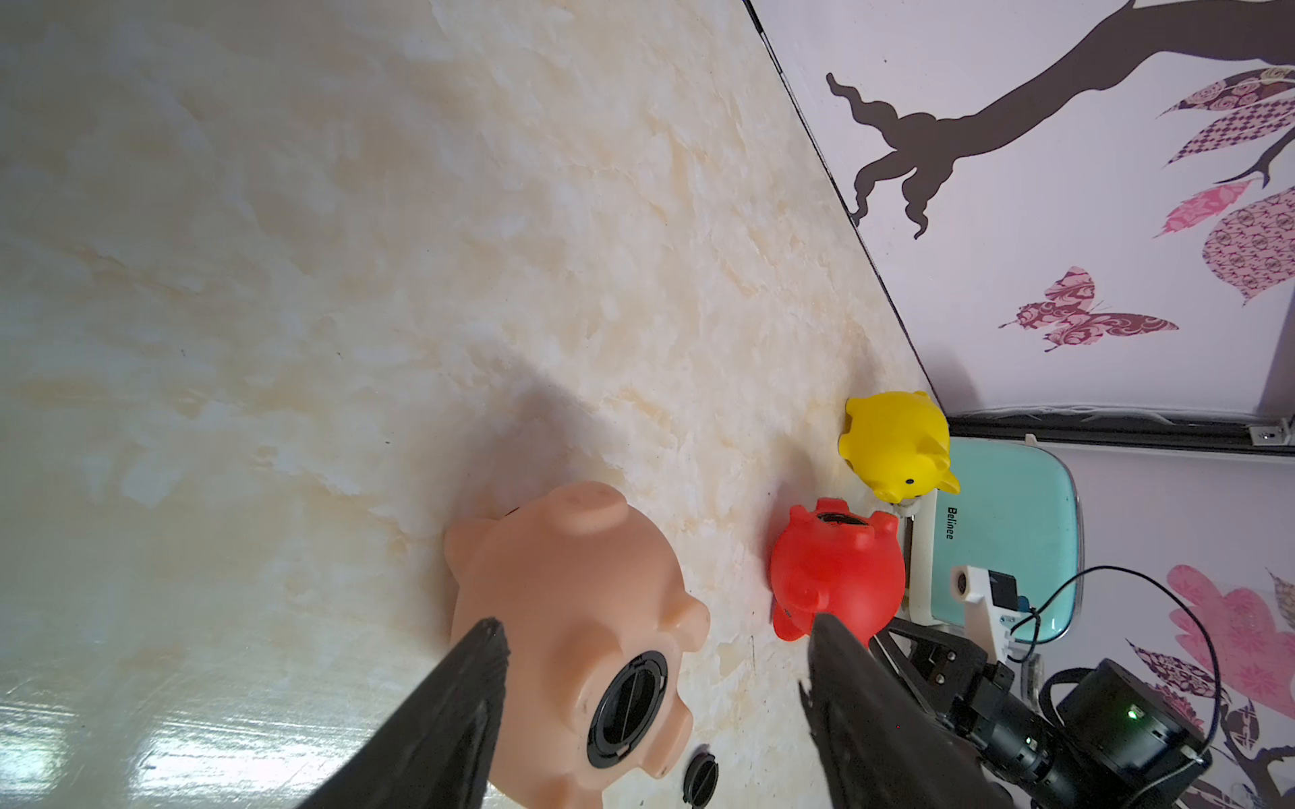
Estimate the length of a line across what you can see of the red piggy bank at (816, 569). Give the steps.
Actual size ≈ 10.8 cm
Endpoints: (769, 567), (904, 573)
Size in pixels = √((904 − 769)² + (573 − 567)²) = 135 px
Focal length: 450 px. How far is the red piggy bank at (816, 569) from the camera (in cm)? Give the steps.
Depth = focal length × actual size / size in pixels = 450 × 10.8 / 135 = 36.0 cm
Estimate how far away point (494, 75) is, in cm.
24.4
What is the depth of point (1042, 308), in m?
0.653
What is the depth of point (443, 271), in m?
0.225
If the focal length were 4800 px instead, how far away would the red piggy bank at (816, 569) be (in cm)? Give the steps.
Depth = focal length × actual size / size in pixels = 4800 × 10.8 / 135 = 384.0 cm
